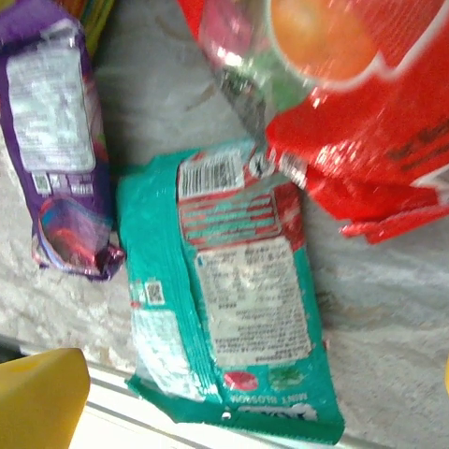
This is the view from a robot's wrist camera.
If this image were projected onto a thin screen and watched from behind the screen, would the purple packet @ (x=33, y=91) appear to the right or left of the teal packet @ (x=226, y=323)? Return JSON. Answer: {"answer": "right"}
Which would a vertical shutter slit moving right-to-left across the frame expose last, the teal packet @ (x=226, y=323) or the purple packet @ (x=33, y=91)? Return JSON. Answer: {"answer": "the purple packet"}
